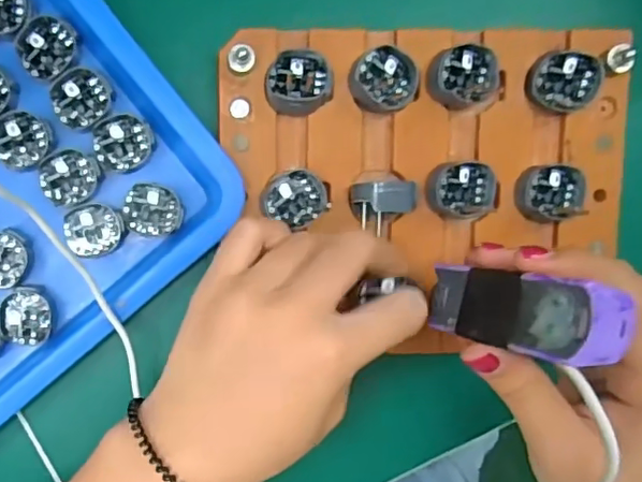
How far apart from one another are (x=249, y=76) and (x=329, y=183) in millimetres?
60

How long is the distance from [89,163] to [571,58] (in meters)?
0.222

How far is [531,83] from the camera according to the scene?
0.312 metres

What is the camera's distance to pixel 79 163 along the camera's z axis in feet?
0.909

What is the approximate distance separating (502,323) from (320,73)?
13.6 centimetres

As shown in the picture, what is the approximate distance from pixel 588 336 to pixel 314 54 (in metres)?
0.166

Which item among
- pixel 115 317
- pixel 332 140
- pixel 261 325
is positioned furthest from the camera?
pixel 332 140

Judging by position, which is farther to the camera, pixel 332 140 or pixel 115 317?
pixel 332 140

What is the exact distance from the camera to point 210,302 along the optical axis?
234 millimetres

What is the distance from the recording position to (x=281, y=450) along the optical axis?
225 millimetres

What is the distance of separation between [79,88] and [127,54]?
29mm

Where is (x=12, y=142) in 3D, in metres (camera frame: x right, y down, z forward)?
(-0.143, -0.046, 0.270)

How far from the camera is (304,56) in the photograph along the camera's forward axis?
29.1 centimetres

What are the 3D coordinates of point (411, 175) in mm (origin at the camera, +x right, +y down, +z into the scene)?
(39, -29, 305)

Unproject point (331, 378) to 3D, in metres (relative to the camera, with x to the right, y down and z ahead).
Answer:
(0.002, 0.050, 0.218)

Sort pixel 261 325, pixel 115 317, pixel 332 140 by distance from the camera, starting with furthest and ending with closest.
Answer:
pixel 332 140 → pixel 115 317 → pixel 261 325

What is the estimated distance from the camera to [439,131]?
308 millimetres

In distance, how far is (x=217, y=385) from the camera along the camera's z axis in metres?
0.221

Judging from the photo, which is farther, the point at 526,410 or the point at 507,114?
the point at 507,114

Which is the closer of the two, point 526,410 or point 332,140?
point 526,410

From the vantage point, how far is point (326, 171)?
0.298 meters

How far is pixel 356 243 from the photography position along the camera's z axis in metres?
0.244

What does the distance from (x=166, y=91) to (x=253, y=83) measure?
4.0cm
